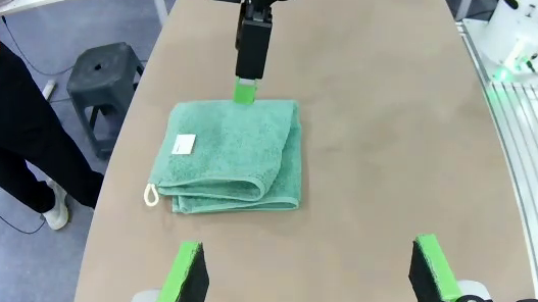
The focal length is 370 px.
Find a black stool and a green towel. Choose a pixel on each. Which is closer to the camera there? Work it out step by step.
Black stool: at (101, 84), depth: about 124.9 cm
Green towel: at (242, 164), depth: about 48.0 cm
Compare the depths: 48.0 < 124.9
Answer: green towel
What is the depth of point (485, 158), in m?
0.518
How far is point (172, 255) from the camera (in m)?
0.429
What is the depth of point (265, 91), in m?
0.584
